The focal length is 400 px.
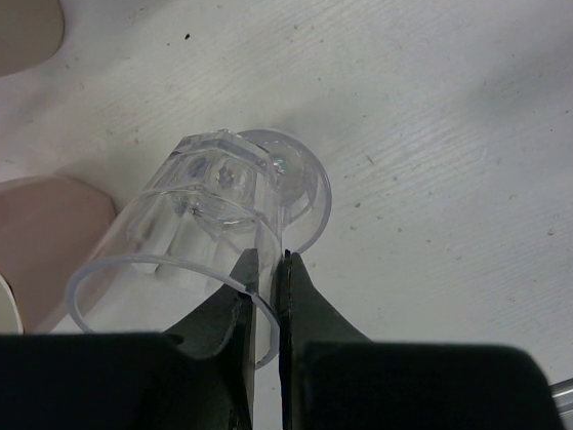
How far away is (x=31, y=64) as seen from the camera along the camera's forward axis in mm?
223

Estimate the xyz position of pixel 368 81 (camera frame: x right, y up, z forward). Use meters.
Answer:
(0.047, 0.077, 0.228)

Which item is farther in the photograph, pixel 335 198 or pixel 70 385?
pixel 335 198

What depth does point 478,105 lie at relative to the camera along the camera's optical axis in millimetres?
227

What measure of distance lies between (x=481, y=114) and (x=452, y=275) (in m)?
0.105

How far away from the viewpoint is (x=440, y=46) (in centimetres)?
21.8

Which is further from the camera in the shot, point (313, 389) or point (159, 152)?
point (159, 152)

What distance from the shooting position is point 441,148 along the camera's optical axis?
23.7cm

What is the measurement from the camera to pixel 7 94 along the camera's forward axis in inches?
9.75

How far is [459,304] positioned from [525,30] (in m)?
0.172

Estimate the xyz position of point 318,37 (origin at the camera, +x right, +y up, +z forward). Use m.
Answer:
(0.018, 0.100, 0.222)

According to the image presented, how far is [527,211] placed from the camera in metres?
0.246

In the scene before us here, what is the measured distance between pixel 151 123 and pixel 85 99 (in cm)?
4.3

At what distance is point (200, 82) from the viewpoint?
0.235 m

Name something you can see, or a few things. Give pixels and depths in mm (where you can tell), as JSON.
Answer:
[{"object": "clear glass", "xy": [204, 211]}, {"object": "pale pink cup", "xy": [35, 242], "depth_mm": 183}]

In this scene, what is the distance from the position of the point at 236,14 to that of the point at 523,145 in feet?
0.601

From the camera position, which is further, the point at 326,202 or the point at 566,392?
the point at 566,392

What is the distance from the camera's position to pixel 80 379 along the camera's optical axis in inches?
1.26
